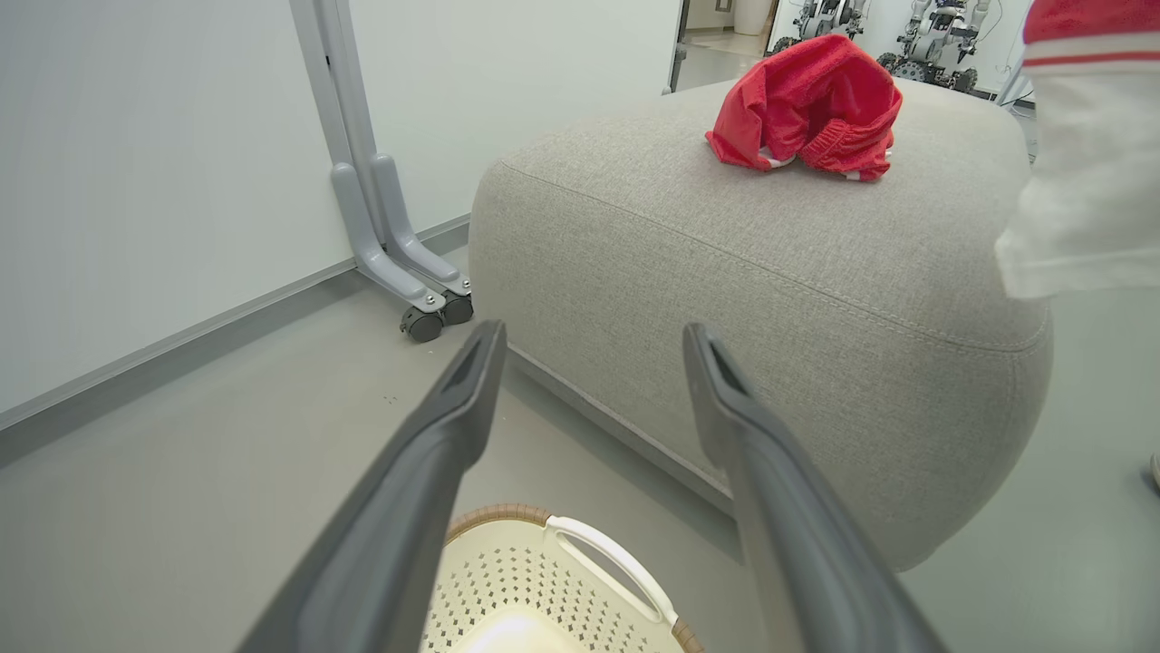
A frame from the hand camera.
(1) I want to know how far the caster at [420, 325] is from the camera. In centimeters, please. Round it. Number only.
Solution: 69
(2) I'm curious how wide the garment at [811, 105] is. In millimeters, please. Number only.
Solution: 91
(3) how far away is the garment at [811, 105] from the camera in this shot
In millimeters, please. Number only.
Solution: 376
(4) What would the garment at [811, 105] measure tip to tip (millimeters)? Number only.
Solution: 143
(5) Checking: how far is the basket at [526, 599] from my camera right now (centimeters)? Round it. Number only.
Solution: 41
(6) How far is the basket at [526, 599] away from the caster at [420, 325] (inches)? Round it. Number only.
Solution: 17
